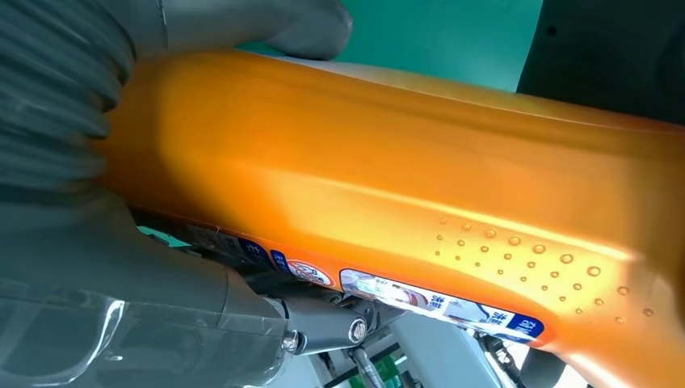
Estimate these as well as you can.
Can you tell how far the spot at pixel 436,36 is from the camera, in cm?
34.8 cm
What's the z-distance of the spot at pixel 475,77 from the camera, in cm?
40.8 cm
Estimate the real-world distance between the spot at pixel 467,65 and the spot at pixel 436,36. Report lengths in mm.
63 mm
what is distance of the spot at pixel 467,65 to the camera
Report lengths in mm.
390 mm
